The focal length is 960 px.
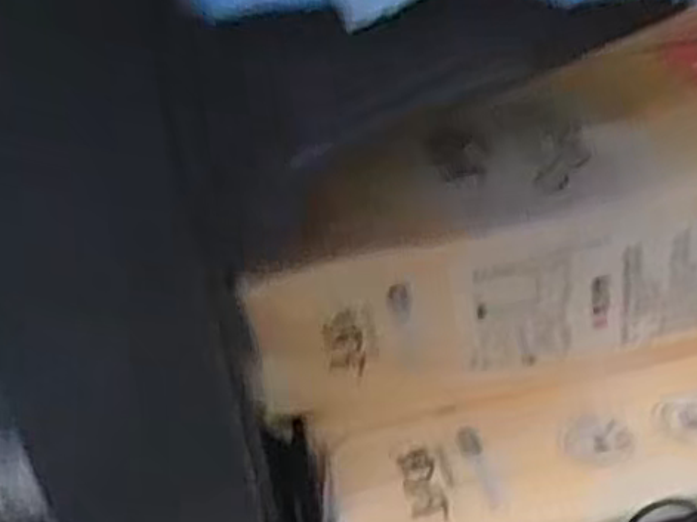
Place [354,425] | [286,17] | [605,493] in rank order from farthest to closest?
[354,425] → [605,493] → [286,17]

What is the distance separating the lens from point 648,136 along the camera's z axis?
1.572ft

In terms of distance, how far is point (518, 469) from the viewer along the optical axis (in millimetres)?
446

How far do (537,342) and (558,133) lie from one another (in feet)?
0.357

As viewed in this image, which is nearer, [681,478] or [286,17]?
[286,17]

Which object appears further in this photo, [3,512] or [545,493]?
[3,512]

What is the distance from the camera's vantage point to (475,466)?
0.448 meters

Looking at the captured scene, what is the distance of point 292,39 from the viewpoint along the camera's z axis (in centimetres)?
30.4

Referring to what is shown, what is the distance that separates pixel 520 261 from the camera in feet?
1.411

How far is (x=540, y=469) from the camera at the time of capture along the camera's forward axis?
445mm

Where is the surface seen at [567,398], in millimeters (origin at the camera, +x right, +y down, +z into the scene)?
(112, 71, 486)

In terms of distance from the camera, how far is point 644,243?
1.442ft

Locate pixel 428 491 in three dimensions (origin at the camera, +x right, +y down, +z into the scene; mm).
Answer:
(37, 106, 439)

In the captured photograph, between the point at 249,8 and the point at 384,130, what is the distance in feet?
0.258

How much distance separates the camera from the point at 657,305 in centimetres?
46.1

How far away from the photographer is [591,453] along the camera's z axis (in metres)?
0.451

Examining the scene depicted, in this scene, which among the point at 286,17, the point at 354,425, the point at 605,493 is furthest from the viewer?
the point at 354,425

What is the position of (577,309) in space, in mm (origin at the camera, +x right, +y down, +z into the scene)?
(110, 24, 454)

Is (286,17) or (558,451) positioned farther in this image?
(558,451)

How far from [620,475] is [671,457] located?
27 millimetres

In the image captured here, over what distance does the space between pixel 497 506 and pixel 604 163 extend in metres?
0.172

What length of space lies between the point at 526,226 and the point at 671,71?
16.5 cm

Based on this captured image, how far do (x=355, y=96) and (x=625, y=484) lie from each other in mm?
224
